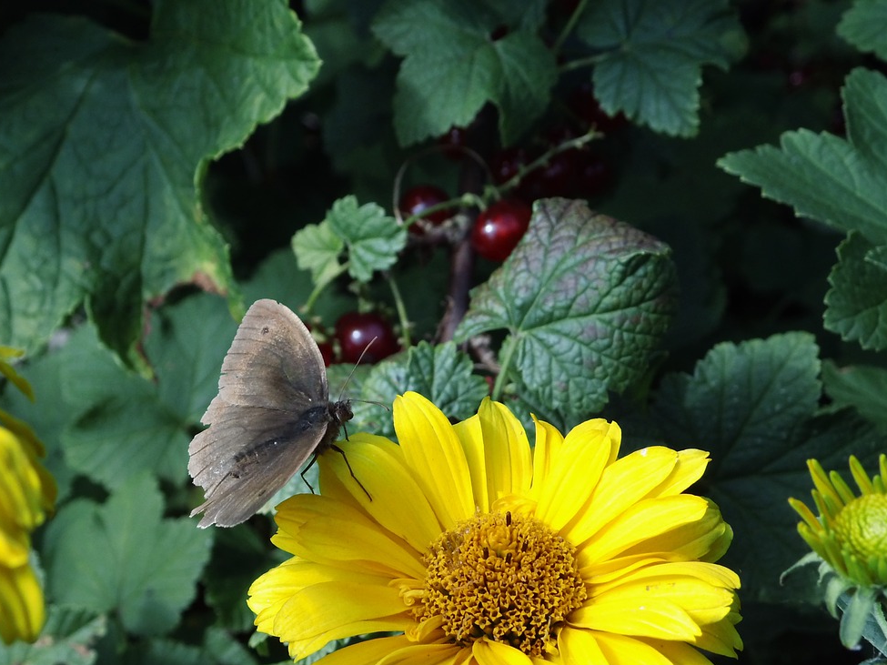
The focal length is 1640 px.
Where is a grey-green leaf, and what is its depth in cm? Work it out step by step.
Pixel: (575, 307)
Edges: (533, 406), (614, 219)
Size in pixels = √((614 - 533)² + (406 - 219)²) = 204 px
True size ≈ 3.4 cm
Depth = focal length · true size / size in pixels = 1640 · 3.4 / 204 = 27.3 cm
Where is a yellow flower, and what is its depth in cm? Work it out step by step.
Pixel: (508, 607)
Edges: (277, 544), (734, 652)
Size in pixels = √((734 - 277)² + (652 - 544)²) = 470 px
True size ≈ 6.8 cm
Depth = focal length · true size / size in pixels = 1640 · 6.8 / 470 = 23.7 cm
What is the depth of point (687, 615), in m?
0.222
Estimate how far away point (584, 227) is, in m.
0.279
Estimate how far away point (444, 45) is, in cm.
31.4
